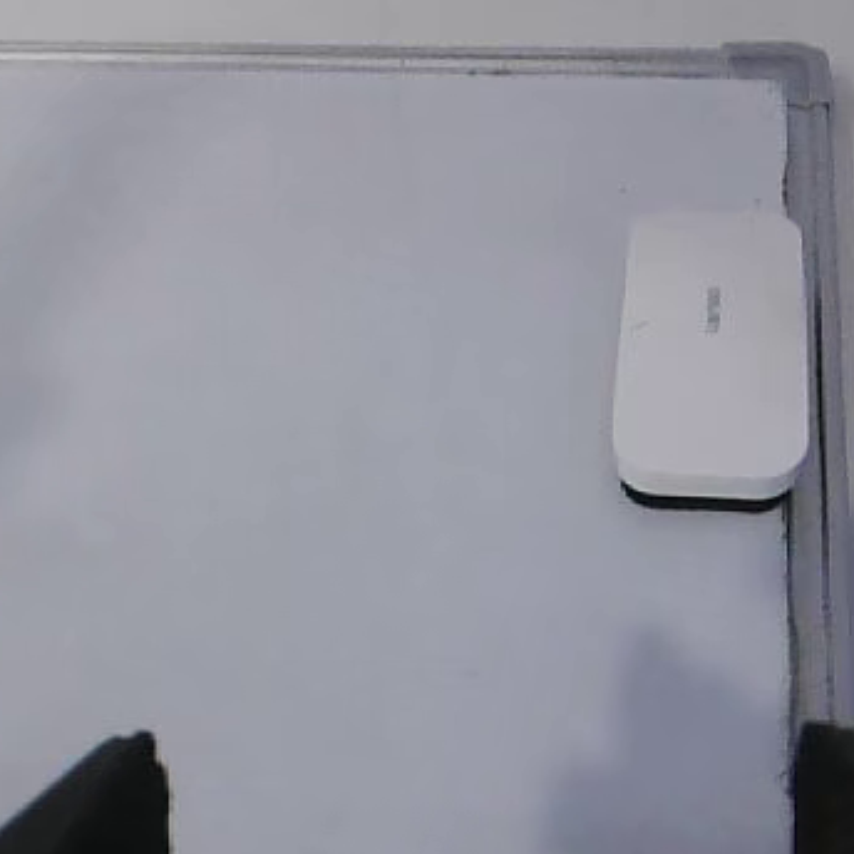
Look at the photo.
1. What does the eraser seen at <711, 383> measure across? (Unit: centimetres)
approximately 6.3 cm
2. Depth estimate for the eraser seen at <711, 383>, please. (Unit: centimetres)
approximately 40.5 cm
